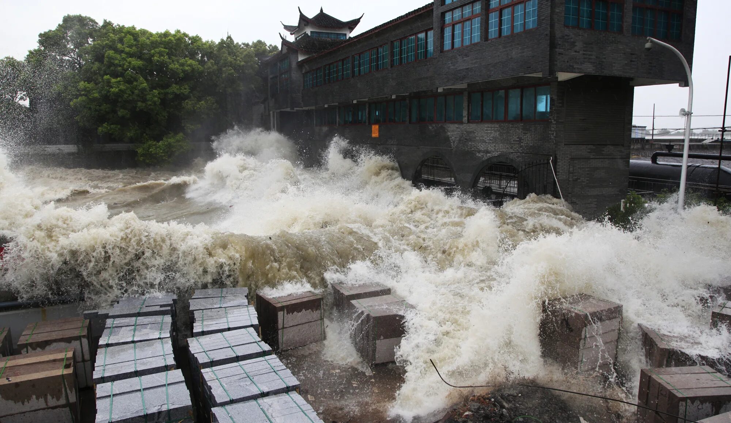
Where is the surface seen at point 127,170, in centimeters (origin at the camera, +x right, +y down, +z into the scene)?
(-1493, -259, 3089)

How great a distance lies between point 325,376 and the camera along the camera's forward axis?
7.09 metres

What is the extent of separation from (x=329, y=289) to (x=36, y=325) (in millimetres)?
4678

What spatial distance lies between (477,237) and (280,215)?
5.82 meters

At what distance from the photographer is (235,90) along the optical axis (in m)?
33.5

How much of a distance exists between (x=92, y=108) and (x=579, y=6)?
88.6 feet

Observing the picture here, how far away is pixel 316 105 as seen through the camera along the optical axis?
27734mm

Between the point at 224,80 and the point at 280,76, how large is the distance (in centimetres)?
369

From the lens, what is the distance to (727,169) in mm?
17656

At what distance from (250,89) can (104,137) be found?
1018cm

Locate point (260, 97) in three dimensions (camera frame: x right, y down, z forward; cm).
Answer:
(-777, -843, 3638)

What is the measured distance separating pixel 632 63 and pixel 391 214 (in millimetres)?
7797

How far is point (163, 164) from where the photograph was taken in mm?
31125

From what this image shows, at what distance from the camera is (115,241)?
8.49 m

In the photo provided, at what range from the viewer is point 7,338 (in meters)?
7.06

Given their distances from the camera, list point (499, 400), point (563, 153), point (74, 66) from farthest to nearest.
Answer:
point (74, 66) > point (563, 153) > point (499, 400)

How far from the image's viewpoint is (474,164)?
1644cm

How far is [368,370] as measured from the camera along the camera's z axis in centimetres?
716

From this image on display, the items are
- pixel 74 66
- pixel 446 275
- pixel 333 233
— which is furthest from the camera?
pixel 74 66

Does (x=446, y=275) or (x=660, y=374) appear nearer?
(x=660, y=374)

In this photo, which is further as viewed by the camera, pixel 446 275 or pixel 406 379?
pixel 446 275

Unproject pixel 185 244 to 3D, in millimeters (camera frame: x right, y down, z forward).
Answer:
(-3239, 592, 8852)

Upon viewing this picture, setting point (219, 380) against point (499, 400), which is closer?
point (219, 380)
